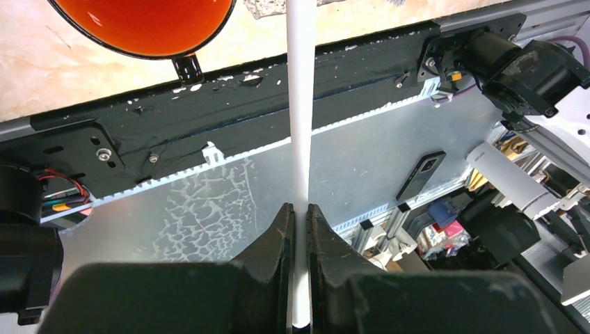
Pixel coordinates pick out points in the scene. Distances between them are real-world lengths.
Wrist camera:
Between pixel (122, 203) and pixel (481, 23), the distance is 55.1 cm.
The distance from the camera to pixel (120, 249) is 43.3 cm.
In this image, the depth of pixel (433, 105) is roughly 54.1 cm.
From where the picture was taken, pixel (122, 203) is about 37.5 cm away.
As far as I can tell, pixel (297, 150) is 12.7 cm from the camera.
